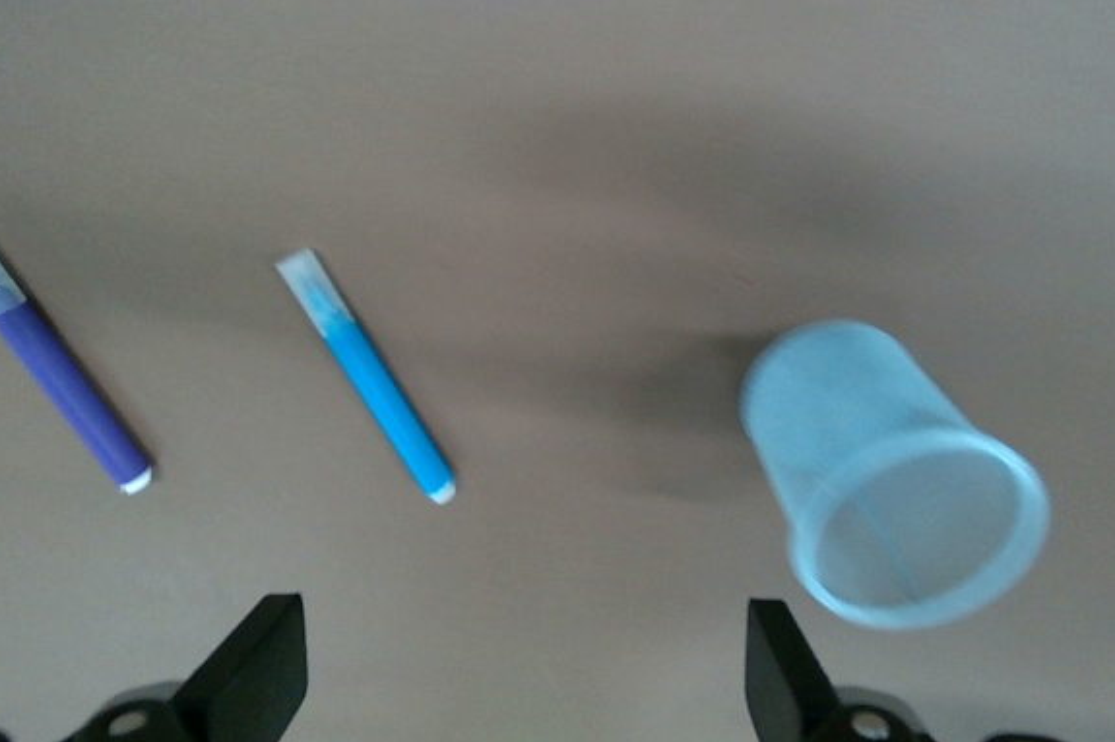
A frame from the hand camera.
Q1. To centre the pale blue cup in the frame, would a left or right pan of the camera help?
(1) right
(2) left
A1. (1)

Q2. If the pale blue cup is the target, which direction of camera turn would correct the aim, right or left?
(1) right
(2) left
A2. (1)

